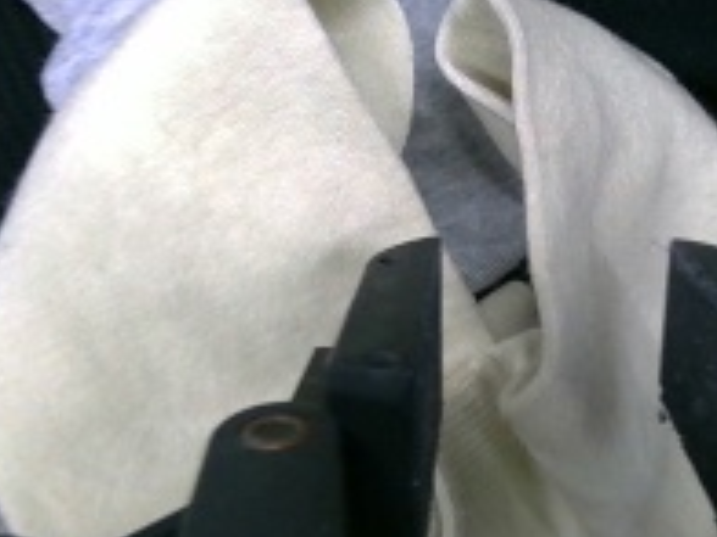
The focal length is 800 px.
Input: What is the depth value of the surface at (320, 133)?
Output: about 4.6 inches
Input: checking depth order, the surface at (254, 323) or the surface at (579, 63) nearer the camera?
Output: the surface at (579, 63)
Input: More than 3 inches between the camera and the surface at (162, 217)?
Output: yep
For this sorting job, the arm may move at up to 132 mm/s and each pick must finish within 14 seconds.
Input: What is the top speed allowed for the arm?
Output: The arm may move at up to 132 mm/s.
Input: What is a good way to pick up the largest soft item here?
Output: Pinch one of its raised folds gently and lift slowly so it doesn't drag the other pieces along.
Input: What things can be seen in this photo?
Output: There is cream fabric, a piece of grey fabric, some pale lavender fabric and the dark jaws of a gripper.
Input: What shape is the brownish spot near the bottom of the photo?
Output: Round, like an oval
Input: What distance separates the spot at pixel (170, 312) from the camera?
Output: about 4.9 inches
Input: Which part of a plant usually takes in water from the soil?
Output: The roots
